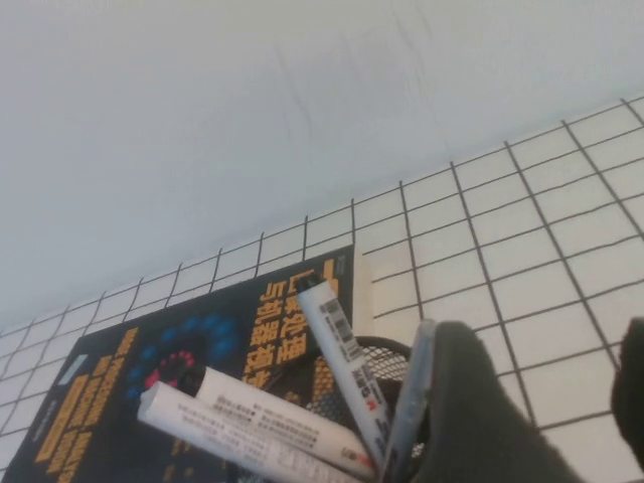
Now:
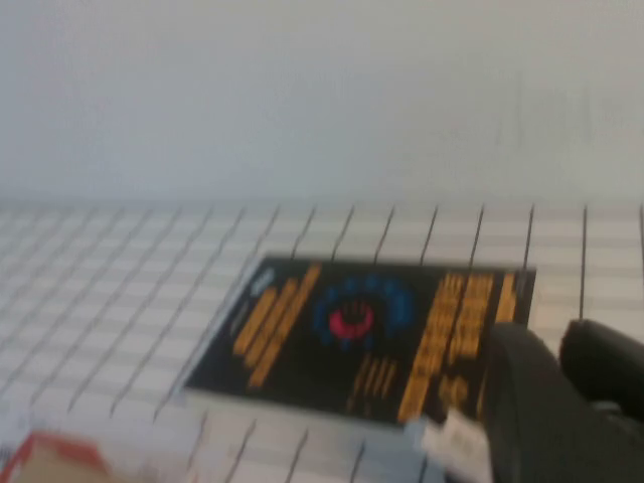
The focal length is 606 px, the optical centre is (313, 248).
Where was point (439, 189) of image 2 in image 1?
[248, 204]
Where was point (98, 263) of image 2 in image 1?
out of view
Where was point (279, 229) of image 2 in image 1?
[106, 310]
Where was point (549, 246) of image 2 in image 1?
[374, 223]
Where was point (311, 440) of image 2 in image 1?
out of view
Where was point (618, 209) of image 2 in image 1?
[427, 163]
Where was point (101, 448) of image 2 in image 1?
out of view
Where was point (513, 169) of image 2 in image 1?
[308, 155]
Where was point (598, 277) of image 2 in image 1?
[424, 232]
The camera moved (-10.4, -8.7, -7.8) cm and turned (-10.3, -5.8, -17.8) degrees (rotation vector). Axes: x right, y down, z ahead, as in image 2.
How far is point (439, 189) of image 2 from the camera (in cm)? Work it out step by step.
Same point in image 1: (248, 204)
Lens distortion: small
Without the rotation = (248, 204) rotated by (10.3, 5.8, 17.8) degrees = (342, 85)
Disparity in y = 85 - 189 = -104 px
Pixels from centre = 85 - 248 = -163 px
Depth = (focal length * move down - pixels from centre * move ahead) / disparity = (606 * (-8.7) - (-163) * (-7.8)) / (-104) = (-5272.2 - 1271.4) / (-104) = -6543.6 / (-104) = 62.9 cm
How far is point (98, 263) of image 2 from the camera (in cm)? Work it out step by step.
Same point in image 1: out of view, so can't triangulate
Depth by eye: about 80.5 cm
